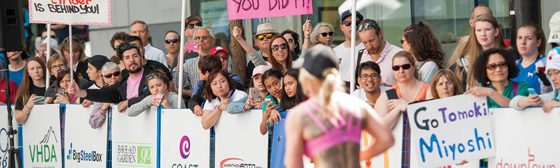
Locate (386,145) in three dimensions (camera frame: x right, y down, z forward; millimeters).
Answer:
(612, 357, 6656)

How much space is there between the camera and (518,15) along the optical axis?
38.8 feet

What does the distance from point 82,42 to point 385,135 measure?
15819 millimetres

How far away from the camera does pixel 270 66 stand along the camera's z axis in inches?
563

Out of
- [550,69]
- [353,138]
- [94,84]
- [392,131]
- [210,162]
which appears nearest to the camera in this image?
[353,138]

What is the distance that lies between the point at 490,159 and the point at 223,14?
66.4ft

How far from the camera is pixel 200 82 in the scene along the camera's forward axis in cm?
1446

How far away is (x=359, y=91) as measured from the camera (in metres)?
11.7

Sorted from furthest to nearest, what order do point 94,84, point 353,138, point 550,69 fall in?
point 94,84
point 550,69
point 353,138

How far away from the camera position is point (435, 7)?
23906 millimetres

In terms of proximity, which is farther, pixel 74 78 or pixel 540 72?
pixel 74 78

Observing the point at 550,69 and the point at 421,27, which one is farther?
the point at 421,27

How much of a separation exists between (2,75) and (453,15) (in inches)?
355

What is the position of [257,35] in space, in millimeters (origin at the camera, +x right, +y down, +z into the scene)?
(-316, -676, 16109)

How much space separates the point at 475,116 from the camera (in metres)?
10.00

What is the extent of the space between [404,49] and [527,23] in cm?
164

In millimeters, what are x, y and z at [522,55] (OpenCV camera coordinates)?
(2272, -265, 10828)

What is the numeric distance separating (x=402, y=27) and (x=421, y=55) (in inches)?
507

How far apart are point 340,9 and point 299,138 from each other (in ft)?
65.9

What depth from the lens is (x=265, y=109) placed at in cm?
1179

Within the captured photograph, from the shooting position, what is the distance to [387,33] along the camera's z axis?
25141 mm

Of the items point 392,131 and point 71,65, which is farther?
point 71,65

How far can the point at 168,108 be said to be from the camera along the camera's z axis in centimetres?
1420
